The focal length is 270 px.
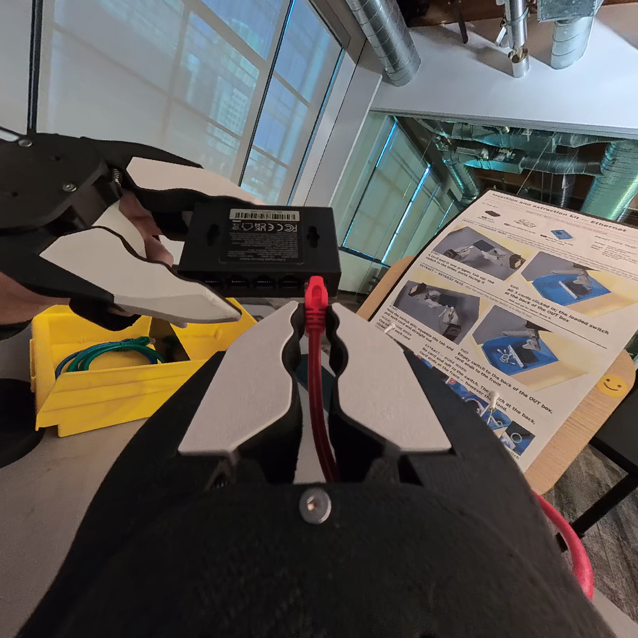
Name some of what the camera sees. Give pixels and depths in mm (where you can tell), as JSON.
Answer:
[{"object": "printed instruction board", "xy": [511, 311], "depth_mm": 384}, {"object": "coiled green cord", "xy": [110, 355]}, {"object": "yellow bin", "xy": [114, 390], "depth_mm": 304}, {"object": "red cord", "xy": [316, 362]}]

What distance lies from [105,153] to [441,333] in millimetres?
427

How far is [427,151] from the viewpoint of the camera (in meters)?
4.669

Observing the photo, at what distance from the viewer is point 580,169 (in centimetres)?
322.2

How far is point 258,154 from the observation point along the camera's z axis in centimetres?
292.5

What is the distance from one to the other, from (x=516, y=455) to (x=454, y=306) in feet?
0.691

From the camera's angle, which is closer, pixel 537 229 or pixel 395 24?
pixel 537 229

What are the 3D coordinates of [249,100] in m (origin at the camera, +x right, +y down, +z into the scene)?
(-0.681, -2.127, 2.606)

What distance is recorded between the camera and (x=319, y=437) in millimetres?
113

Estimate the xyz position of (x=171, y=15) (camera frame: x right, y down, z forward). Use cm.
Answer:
(-109.1, -224.9, 198.5)

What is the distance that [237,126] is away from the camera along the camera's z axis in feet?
8.696

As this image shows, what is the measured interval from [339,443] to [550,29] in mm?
3555

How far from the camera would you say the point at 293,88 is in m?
2.826

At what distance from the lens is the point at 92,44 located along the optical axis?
5.923 ft

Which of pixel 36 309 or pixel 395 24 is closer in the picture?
pixel 36 309

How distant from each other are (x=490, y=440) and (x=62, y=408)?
38.2 cm

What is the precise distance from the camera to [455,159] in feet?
13.577

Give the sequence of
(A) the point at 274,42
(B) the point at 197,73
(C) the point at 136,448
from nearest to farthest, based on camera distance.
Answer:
1. (C) the point at 136,448
2. (B) the point at 197,73
3. (A) the point at 274,42
